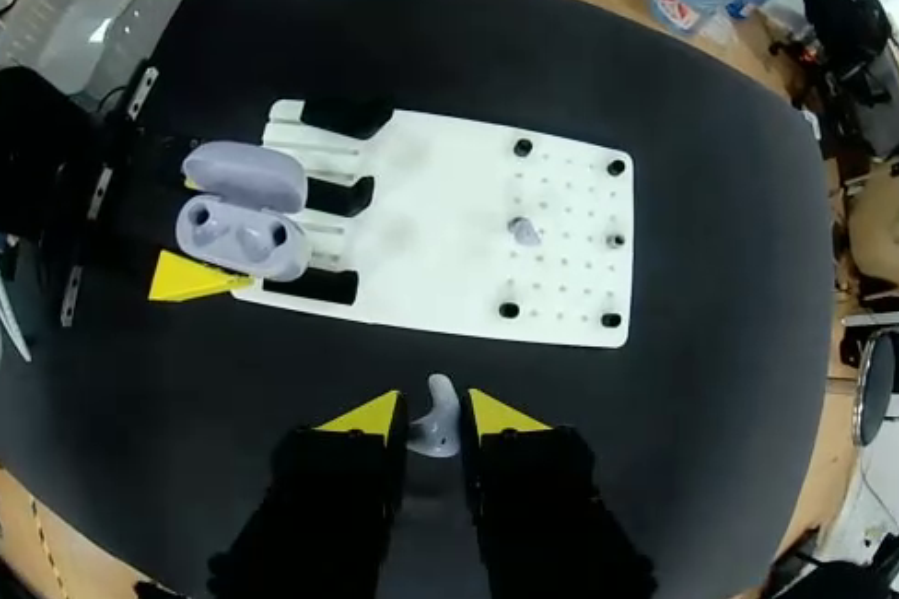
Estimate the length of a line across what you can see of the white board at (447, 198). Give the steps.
True size ≈ 15.8 cm
Endpoints: (428, 330), (459, 118)
Size in pixels = √((459 - 428)² + (330 - 118)²) = 214 px
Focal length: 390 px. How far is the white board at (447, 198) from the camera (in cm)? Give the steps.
Depth = focal length × true size / size in pixels = 390 × 15.8 / 214 = 28.8 cm
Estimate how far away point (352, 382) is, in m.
0.256
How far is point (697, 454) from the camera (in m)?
0.267
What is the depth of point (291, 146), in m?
0.269
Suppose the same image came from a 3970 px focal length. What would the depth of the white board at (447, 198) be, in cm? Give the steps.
Depth = focal length × true size / size in pixels = 3970 × 15.8 / 214 = 293.1 cm
